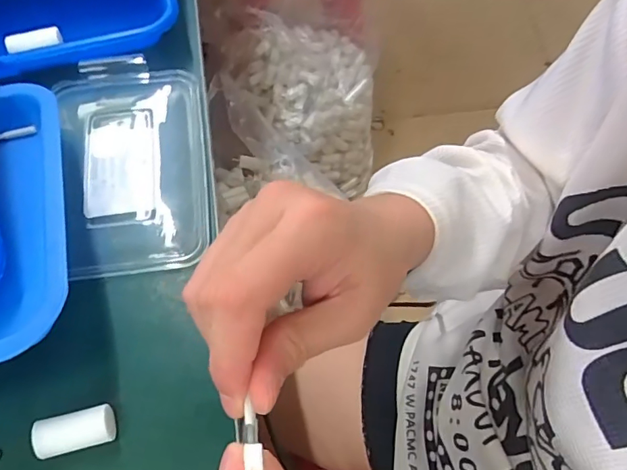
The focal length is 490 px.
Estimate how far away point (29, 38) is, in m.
0.381
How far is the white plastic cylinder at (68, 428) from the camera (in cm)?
27.5
